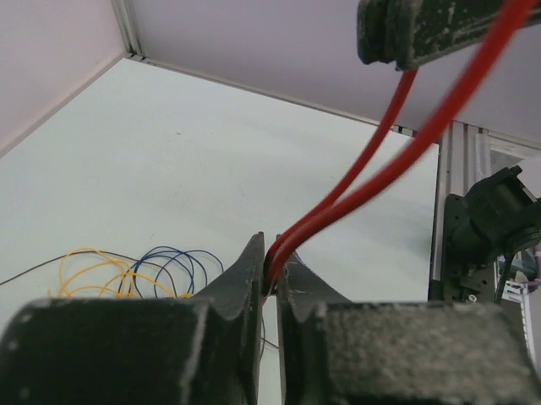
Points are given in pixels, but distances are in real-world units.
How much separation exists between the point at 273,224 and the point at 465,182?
354 millimetres

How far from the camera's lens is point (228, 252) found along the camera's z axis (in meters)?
0.468

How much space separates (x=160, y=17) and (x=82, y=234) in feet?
1.713

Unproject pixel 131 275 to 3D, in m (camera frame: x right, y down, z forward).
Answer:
(-0.189, 0.094, 0.438)

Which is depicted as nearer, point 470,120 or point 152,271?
point 152,271

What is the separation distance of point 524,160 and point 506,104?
31.3 cm

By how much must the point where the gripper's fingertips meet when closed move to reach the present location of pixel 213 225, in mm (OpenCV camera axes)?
(-88, 13, 344)

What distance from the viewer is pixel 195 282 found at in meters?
0.438

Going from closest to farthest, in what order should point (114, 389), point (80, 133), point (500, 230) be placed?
point (114, 389) < point (500, 230) < point (80, 133)

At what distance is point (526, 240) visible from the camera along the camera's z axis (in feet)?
1.217

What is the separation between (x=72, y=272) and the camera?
0.436 m

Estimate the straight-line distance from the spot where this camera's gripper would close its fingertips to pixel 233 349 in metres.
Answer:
0.099

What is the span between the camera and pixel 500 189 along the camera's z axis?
15.10 inches

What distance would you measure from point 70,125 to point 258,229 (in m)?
0.408

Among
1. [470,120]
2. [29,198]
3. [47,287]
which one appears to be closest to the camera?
[47,287]

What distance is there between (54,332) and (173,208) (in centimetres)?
49.2

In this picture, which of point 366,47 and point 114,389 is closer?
point 114,389

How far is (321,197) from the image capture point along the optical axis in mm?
540

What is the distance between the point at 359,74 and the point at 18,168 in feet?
2.100

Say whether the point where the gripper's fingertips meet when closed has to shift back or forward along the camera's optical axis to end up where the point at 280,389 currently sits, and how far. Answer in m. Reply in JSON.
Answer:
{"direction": "forward", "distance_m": 0.222}

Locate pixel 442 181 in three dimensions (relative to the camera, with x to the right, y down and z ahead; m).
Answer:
(0.296, -0.041, 0.575)

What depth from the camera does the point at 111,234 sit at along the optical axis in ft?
1.550

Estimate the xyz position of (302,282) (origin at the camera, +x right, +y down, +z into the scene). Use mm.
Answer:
(8, 22, 92)

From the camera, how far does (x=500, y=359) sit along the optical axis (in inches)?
1.23

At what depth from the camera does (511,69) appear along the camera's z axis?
0.572 meters

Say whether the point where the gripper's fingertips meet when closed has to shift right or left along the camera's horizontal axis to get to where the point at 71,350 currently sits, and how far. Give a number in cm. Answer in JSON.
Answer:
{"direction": "left", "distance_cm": 1.8}

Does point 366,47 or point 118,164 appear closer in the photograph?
point 366,47
